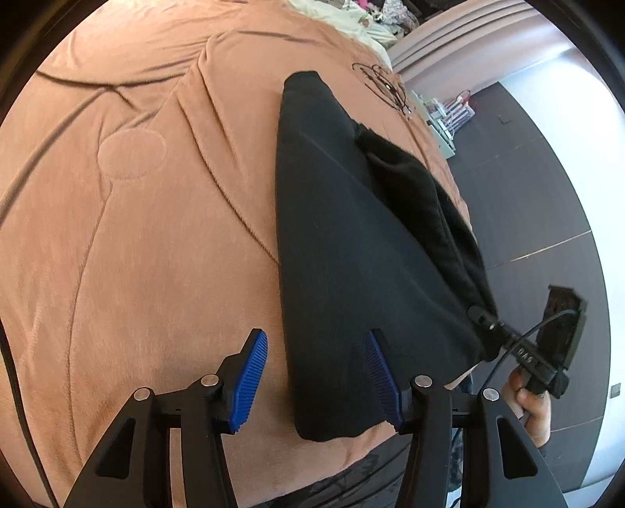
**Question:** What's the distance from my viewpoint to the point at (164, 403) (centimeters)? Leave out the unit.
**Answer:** 6.2

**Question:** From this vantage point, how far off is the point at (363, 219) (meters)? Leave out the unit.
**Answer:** 0.185

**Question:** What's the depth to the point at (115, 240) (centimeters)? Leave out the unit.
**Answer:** 10.6

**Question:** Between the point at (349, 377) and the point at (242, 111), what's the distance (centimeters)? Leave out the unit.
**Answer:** 25.3

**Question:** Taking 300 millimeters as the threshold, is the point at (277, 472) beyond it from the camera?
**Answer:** nope

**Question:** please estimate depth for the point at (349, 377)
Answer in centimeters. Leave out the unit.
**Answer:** 14.4

